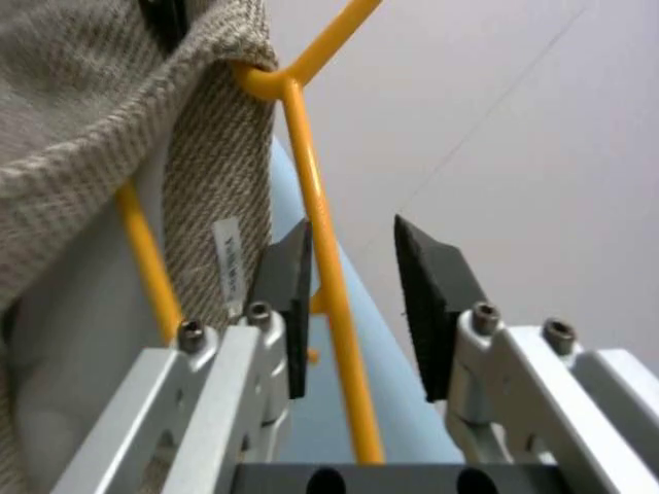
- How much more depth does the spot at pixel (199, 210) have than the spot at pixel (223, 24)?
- Estimated 0.022 meters.
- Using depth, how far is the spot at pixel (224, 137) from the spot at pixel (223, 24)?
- Looks like 0.034 meters.
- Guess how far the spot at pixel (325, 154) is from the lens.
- Close to 0.719 meters.
